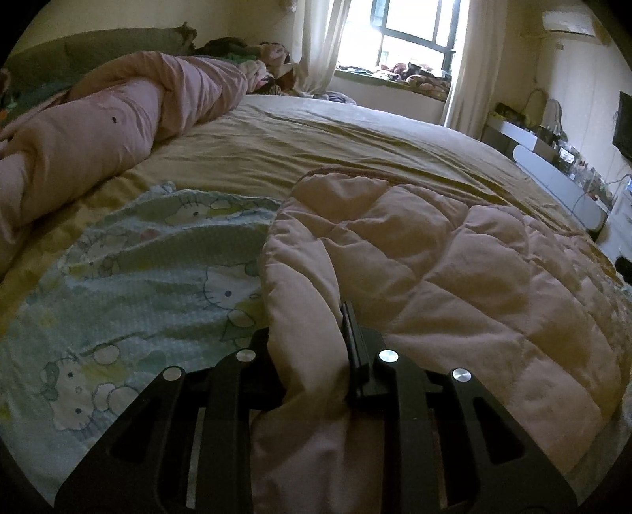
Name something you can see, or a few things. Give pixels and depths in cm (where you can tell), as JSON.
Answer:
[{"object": "tan bedspread", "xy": [336, 146], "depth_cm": 54.6}, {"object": "pink quilted garment", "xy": [454, 276]}, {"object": "rolled pink duvet", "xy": [103, 131]}, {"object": "cartoon-print blue-green sheet", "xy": [130, 285], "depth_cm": 20.1}]

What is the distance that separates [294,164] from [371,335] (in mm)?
392

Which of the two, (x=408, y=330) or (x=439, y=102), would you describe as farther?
(x=439, y=102)

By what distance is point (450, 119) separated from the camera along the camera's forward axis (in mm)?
1886

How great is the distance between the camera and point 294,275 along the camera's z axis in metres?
0.115

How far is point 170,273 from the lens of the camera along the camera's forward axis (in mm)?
220

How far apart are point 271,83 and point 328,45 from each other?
79.6cm

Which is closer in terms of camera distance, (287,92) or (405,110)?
(287,92)

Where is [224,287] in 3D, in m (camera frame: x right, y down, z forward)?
(-0.087, 0.034, 0.220)

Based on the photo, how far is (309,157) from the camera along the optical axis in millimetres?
467

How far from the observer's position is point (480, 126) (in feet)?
6.202

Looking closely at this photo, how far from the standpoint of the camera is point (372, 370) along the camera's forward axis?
0.074 m

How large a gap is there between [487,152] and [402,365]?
4.272 feet

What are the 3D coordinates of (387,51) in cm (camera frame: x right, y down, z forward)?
(87.2, -241.2, 209.5)

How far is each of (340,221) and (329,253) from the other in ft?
0.111

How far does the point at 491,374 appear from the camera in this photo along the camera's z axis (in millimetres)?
84

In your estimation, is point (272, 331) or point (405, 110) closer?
point (272, 331)

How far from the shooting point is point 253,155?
0.450 metres
